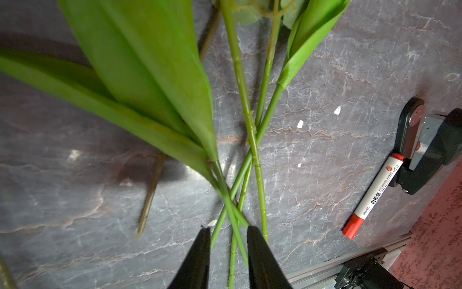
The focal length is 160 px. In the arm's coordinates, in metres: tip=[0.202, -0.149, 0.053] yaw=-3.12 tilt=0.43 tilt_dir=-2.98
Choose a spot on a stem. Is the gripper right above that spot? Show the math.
Stem: pixel (230, 22)
Spot straight below the gripper: (207, 189)
Offset right in the picture ≈ 0.016 m
Offset up in the picture ≈ 0.105 m
Picture right, in the arm's axes = (cos(yaw), sin(yaw)) = (cos(-3.12), sin(-3.12)) = (-1.000, -0.022)
Picture up, in the arm's axes = (-sin(yaw), cos(yaw)) = (0.022, -1.000)
Move = offset right × picture right + offset up × picture up = 0.016 × (-1.000, -0.022) + 0.105 × (0.022, -1.000) = (-0.014, -0.105) m
Target = tip + move = (0.202, -0.149) + (-0.014, -0.105) = (0.188, -0.254) m
Length of the move = √((-0.014)² + (-0.105)²) = 0.106 m
Lined up (within 0.02 m)? 0.106 ≥ 0.02, so no
